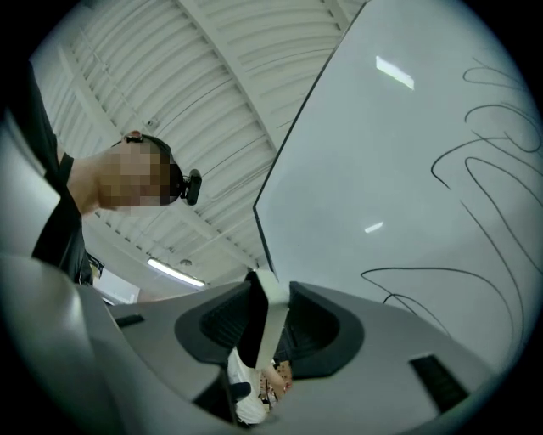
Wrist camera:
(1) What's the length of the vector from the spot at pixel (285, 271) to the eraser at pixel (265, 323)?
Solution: 7.8 inches
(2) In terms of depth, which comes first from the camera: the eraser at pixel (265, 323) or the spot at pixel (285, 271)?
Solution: the eraser at pixel (265, 323)
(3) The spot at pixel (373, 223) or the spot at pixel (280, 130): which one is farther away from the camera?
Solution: the spot at pixel (280, 130)
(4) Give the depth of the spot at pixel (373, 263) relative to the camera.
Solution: 5.0 inches
